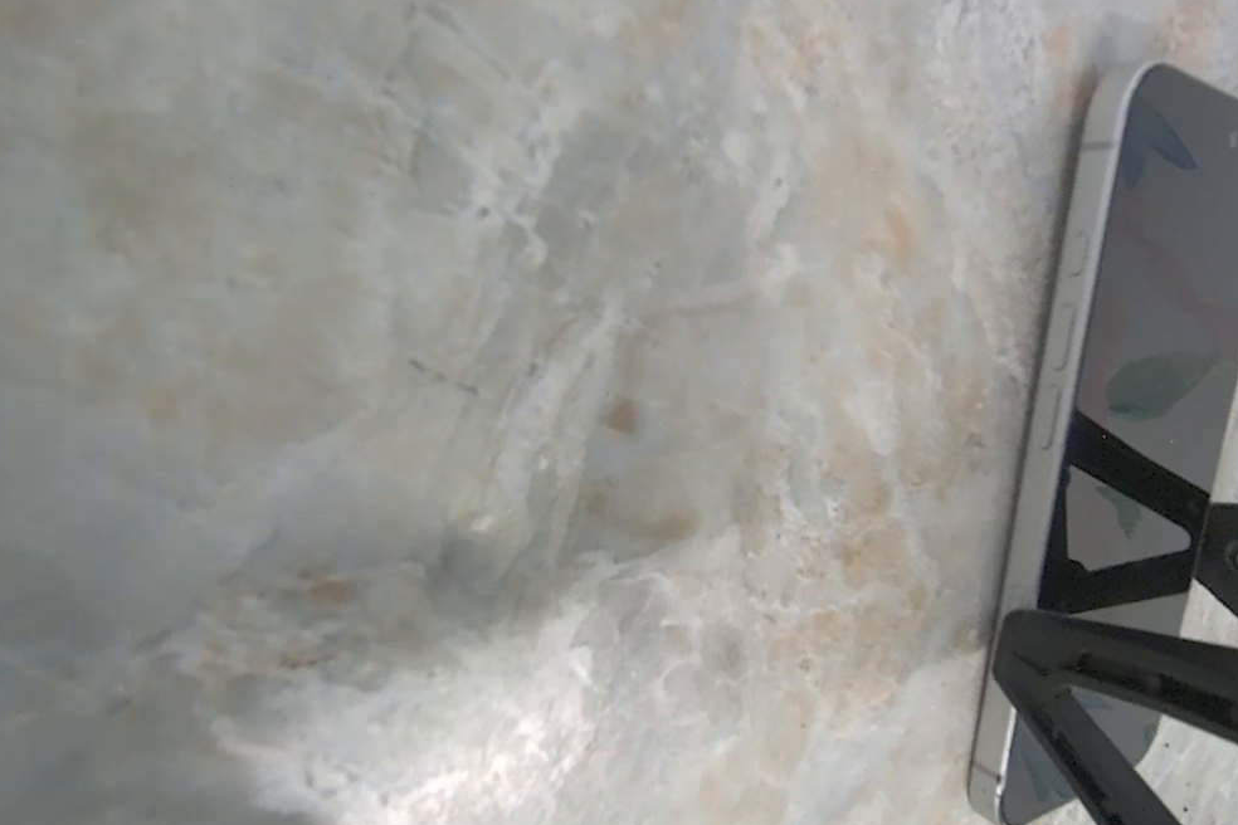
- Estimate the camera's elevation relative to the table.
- 9.4 cm.
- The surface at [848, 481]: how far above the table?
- 0.0 cm.
